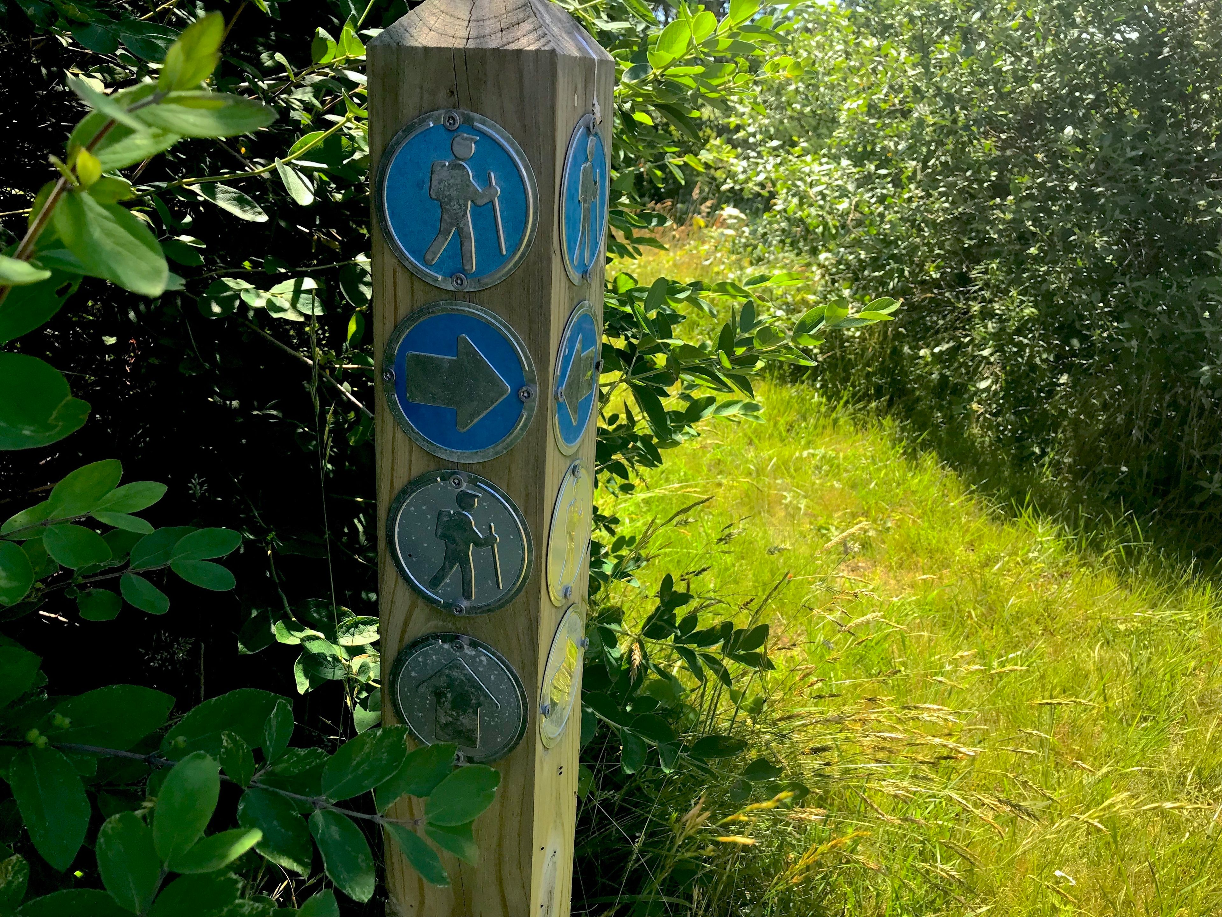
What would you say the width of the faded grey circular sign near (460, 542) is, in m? around 0.085 meters
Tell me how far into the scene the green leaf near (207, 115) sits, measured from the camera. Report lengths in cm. around 49.1 centimeters
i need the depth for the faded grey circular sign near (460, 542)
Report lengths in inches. around 31.1 inches
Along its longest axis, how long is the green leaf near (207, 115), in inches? around 1.9 inches
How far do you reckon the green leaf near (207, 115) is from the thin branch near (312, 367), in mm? around 456 millimeters
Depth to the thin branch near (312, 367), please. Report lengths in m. around 0.940 meters
